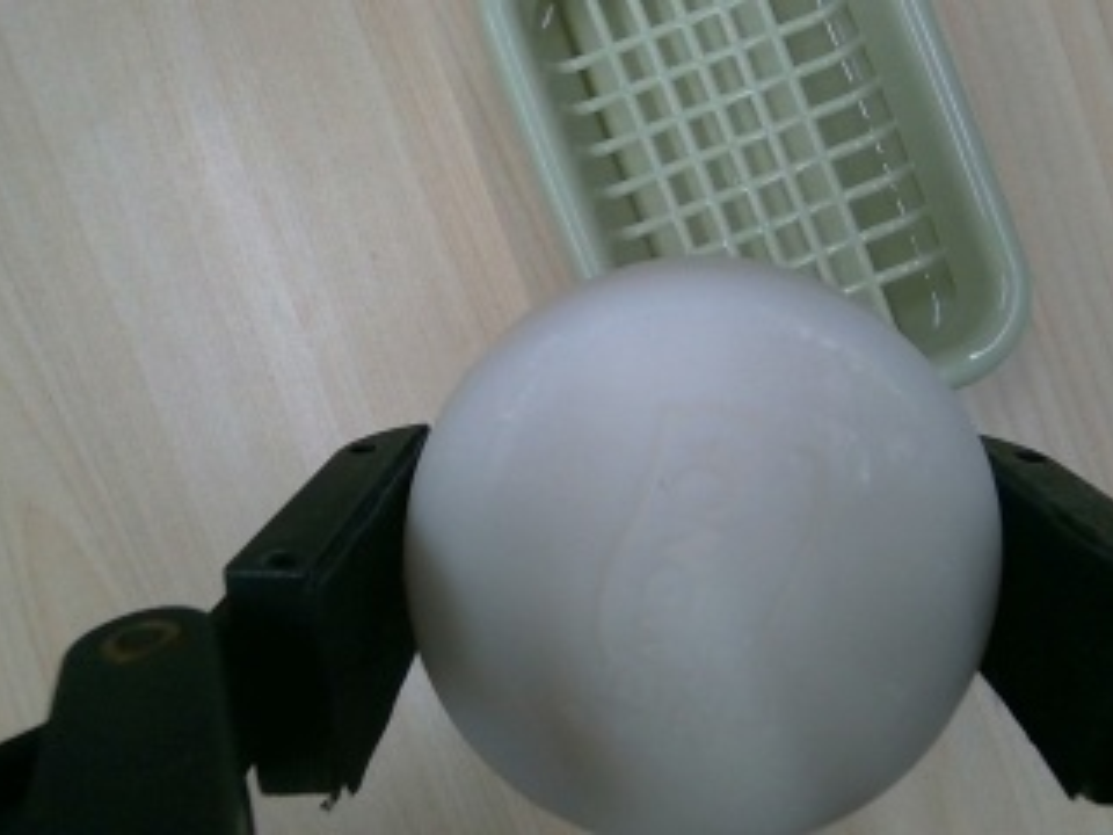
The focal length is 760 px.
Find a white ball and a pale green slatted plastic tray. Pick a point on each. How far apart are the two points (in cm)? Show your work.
White ball: at (704, 551), depth ≈ 7.0 cm
Pale green slatted plastic tray: at (749, 130), depth ≈ 16.6 cm
Offset across the image ≈ 7.9 cm
Depth offset = 16.6 - 7.0 = 9.6 cm
Straight-line distance = √(offset across the image² + depth offset²) = √(7.9² + 9.6²) = 12.4 cm
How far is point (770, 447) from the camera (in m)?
0.070
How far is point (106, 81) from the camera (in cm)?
18.3
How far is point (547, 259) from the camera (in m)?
0.183
